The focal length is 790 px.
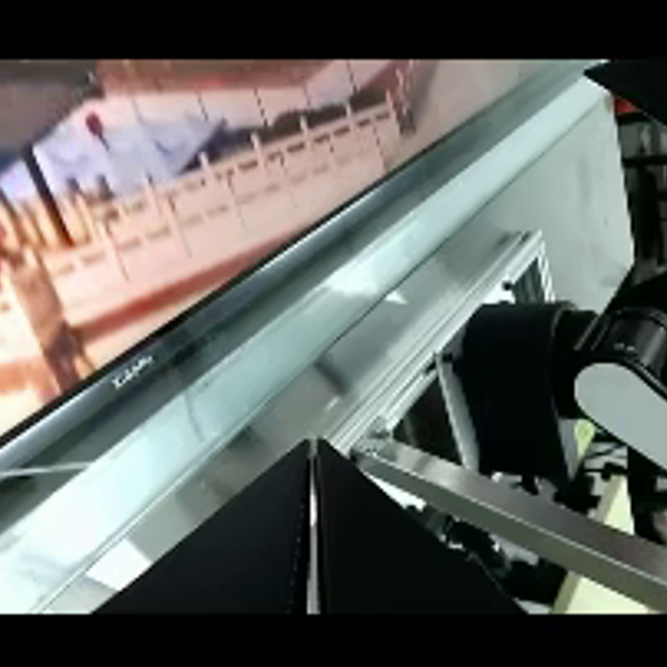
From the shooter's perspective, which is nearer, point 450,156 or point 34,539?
point 34,539

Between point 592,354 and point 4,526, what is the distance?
39.1 cm

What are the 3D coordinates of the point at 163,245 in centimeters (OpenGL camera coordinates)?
(-8.7, 4.5, -40.4)

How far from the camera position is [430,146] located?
0.633 meters

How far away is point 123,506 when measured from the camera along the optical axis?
0.374 metres

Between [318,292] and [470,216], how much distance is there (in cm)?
22.7

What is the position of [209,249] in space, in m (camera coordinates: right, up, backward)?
(-0.068, 0.046, -0.432)

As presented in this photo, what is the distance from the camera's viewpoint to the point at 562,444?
0.605 m

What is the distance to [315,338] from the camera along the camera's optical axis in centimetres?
49.8

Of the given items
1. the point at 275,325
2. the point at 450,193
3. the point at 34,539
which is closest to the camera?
the point at 34,539

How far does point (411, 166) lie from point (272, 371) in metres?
0.227

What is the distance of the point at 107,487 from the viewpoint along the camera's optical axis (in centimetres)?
36.6

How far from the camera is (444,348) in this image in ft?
1.968

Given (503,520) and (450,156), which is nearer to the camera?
(503,520)

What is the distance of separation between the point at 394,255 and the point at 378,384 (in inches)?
3.82

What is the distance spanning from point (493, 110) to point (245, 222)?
1.178ft

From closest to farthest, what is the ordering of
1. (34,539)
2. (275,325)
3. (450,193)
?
(34,539)
(275,325)
(450,193)

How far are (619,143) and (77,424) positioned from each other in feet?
2.867

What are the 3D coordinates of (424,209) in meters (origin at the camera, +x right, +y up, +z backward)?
(0.070, 0.095, -0.615)

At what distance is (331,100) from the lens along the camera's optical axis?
0.519 meters

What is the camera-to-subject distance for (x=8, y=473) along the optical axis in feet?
1.101

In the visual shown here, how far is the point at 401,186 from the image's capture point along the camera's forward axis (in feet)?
1.953

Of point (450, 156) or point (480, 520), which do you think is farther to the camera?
point (450, 156)
